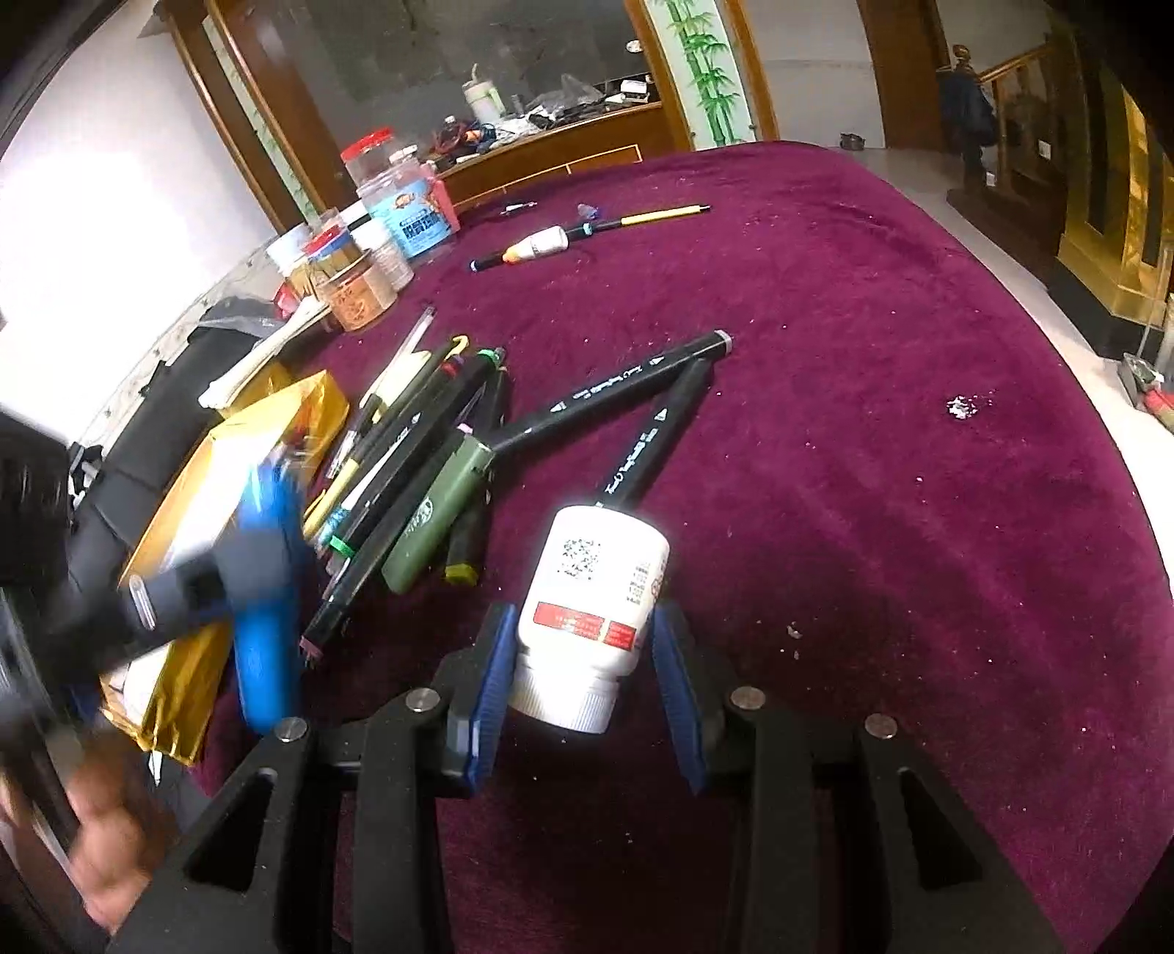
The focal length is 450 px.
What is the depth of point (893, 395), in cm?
17.4
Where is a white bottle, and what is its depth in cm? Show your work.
Pixel: (601, 564)
Endpoints: (527, 598), (644, 637)
Size in pixels = √((644 - 527)² + (637 - 598)²) = 123 px
Physical size ≈ 3.1 cm
Depth = focal length · physical size / size in pixels = 450 · 3.1 / 123 = 11.3 cm
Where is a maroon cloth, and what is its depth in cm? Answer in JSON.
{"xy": [968, 577], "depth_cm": 11.4}
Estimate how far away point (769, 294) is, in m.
0.26
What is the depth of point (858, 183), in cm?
35.5
